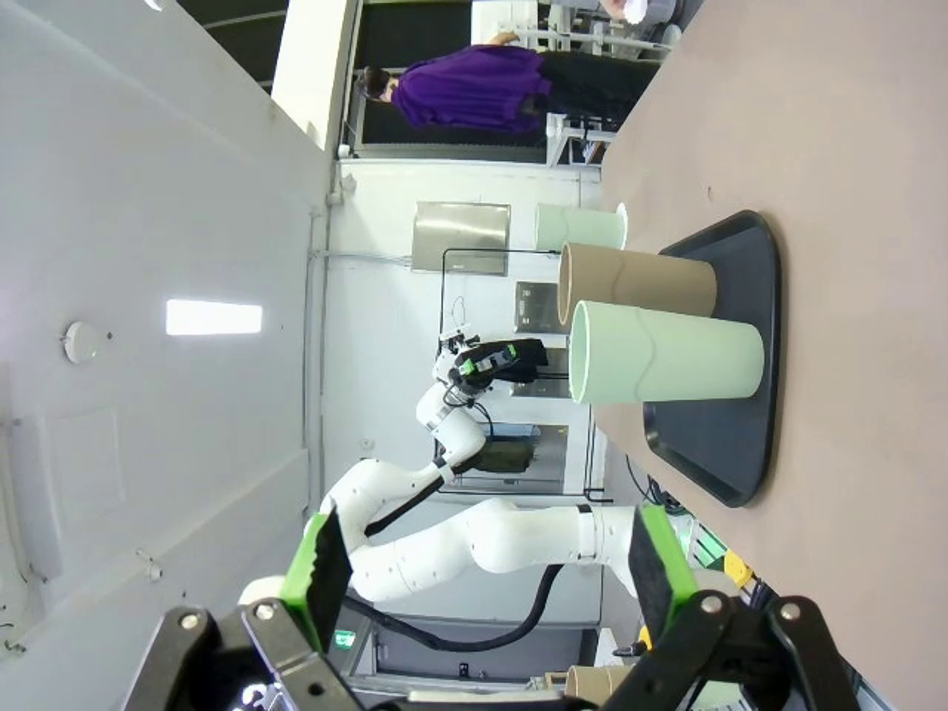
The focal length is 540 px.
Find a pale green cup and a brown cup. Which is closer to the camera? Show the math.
Pale green cup: pixel (633, 354), depth ≈ 40.2 cm
Brown cup: pixel (603, 274), depth ≈ 50.3 cm
Comparison: 40.2 < 50.3
Closer: pale green cup
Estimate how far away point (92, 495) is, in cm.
172.0
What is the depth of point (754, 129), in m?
0.41
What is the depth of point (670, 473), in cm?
62.9
